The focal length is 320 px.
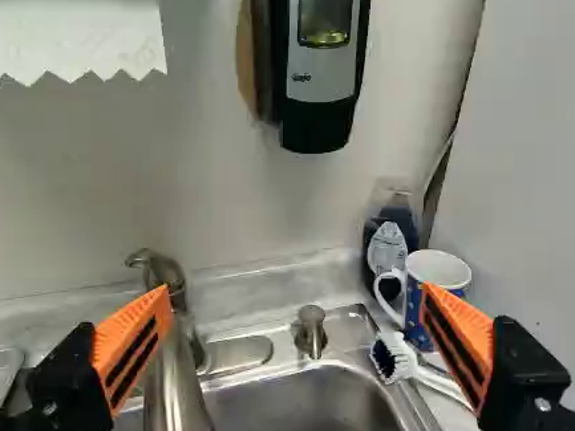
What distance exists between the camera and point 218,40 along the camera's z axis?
384 mm

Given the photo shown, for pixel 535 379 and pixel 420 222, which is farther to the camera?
pixel 420 222

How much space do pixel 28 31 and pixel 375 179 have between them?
1.513 feet

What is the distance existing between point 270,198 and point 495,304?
0.35 m

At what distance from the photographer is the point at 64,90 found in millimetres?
370

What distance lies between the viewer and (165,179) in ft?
1.48

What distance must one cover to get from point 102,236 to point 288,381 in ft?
1.14

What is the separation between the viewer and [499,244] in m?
0.40

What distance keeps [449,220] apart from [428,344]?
192 mm

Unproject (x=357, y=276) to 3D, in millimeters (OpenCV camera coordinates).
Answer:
(131, 114, 588)

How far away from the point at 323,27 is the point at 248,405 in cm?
50.3

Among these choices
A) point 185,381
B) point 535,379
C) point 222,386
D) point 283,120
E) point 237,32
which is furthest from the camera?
point 222,386

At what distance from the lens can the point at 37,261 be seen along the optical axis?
1.511ft

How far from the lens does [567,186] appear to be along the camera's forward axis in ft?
1.01

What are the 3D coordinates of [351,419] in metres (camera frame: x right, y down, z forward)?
(0.099, 0.317, 0.486)

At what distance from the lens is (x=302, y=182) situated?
1.653 ft

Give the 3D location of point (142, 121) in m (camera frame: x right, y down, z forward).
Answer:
(-0.184, -0.120, 0.407)

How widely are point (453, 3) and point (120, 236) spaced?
0.57 meters

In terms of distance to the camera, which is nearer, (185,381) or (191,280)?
(185,381)

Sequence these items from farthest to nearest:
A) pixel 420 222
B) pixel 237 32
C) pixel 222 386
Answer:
pixel 420 222
pixel 222 386
pixel 237 32

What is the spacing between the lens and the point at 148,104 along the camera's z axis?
15.72 inches

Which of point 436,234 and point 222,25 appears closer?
point 222,25

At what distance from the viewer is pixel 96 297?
0.49 meters
